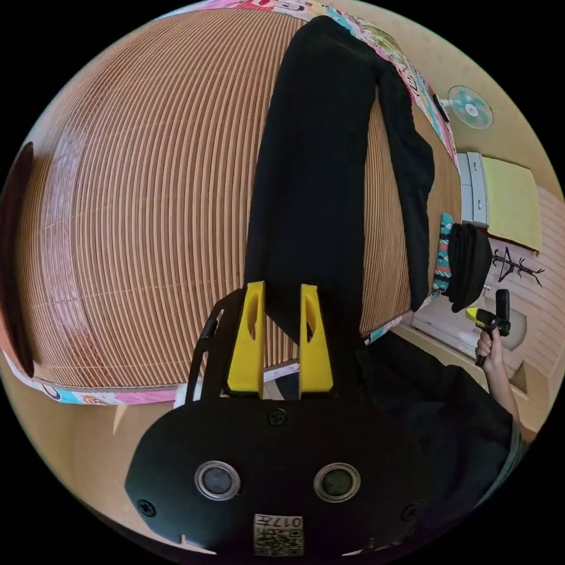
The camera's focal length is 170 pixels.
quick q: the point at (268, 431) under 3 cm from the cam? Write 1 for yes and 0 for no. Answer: 0
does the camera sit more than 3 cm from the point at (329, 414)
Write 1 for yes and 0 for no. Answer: 1
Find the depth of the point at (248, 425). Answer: around 4.4 cm
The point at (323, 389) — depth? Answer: around 6.1 cm
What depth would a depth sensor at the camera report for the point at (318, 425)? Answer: around 4.4 cm
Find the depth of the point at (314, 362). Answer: around 7.2 cm
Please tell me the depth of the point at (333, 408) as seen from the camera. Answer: around 4.9 cm
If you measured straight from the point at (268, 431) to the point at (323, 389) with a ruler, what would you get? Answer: around 2.9 cm
